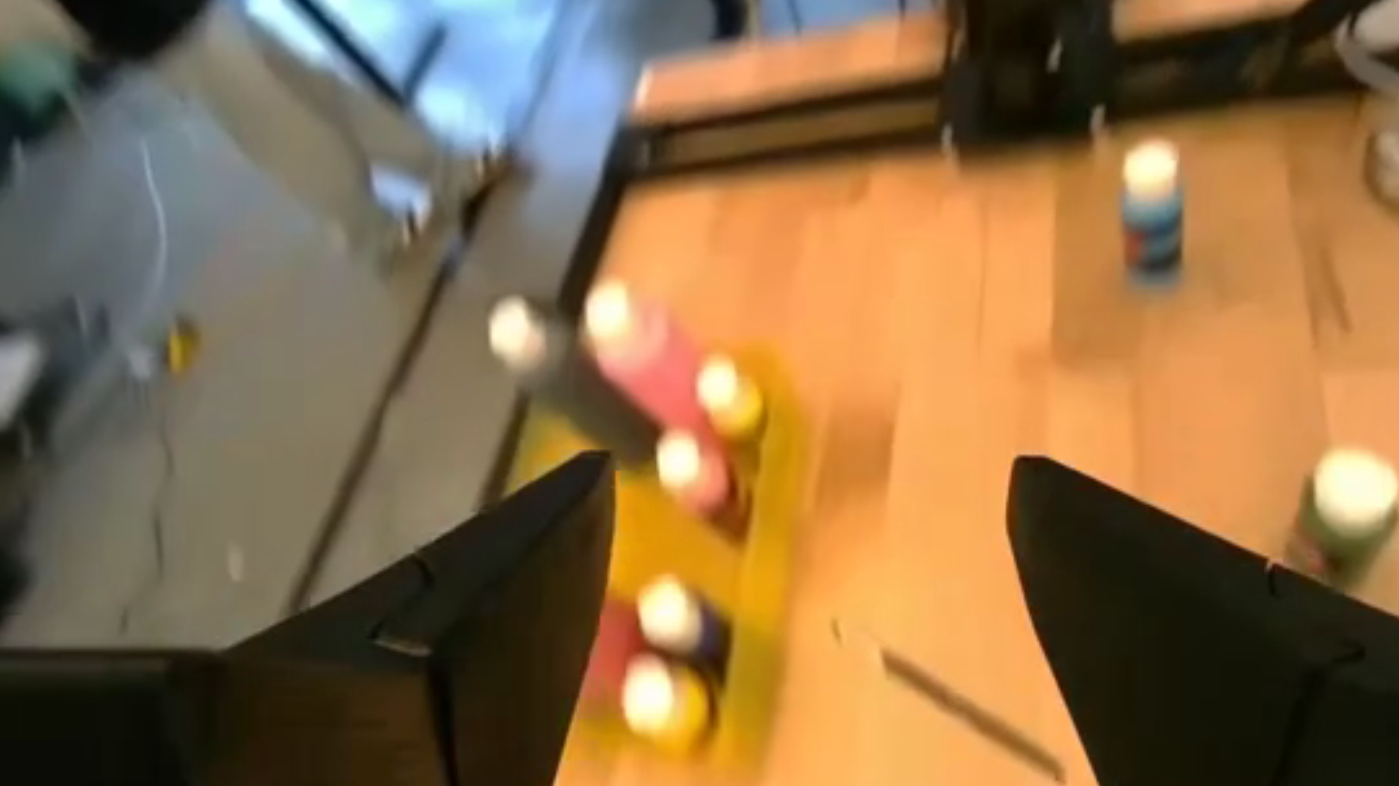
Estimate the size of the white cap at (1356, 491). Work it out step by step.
Actual size ≈ 3.6 cm
Opposite edges: (1356, 451), (1356, 536)
Size in pixels = 536 - 451 = 85 px
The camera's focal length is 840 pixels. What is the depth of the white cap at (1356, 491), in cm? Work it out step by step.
Distance from the camera = focal length · actual size / size in pixels = 840 · 3.6 / 85 = 35.6 cm
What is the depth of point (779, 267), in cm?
66.4
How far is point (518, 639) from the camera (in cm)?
7.3
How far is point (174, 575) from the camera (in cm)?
208.1
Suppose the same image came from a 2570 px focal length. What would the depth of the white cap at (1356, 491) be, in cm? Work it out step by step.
Distance from the camera = focal length · actual size / size in pixels = 2570 · 3.6 / 85 = 108.8 cm
